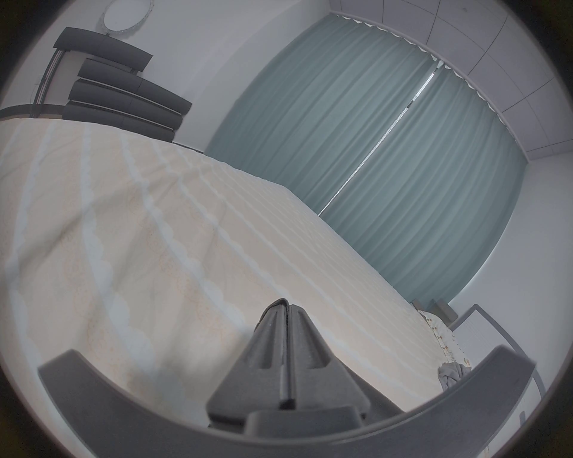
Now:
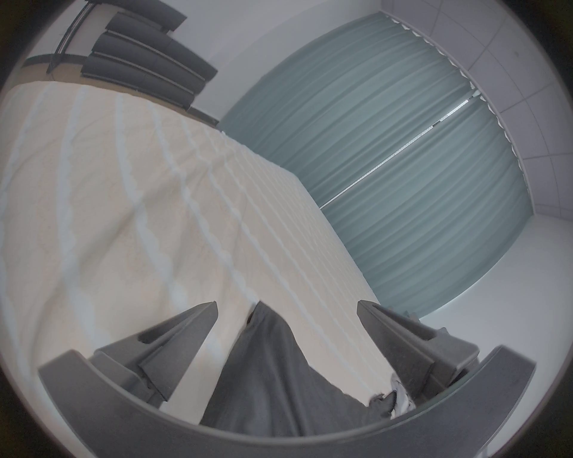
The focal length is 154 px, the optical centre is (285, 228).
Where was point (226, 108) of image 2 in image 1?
[207, 139]
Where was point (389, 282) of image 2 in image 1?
[408, 274]
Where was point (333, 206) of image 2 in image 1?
[331, 210]
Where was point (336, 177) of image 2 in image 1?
[327, 181]
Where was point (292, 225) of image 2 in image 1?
[286, 230]
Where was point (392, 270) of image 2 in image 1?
[407, 261]
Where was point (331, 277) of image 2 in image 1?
[344, 279]
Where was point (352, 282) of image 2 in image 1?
[369, 282]
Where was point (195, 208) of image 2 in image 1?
[157, 214]
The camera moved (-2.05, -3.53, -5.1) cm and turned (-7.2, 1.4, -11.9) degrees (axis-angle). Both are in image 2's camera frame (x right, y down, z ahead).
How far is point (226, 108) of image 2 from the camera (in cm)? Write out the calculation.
Match in image 1: (207, 139)
Lens distortion: too large to triangulate
Estimated depth ≈ 151.3 cm
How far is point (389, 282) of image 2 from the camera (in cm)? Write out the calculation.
Match in image 1: (408, 274)
Lens distortion: too large to triangulate
Estimated depth ≈ 129.8 cm
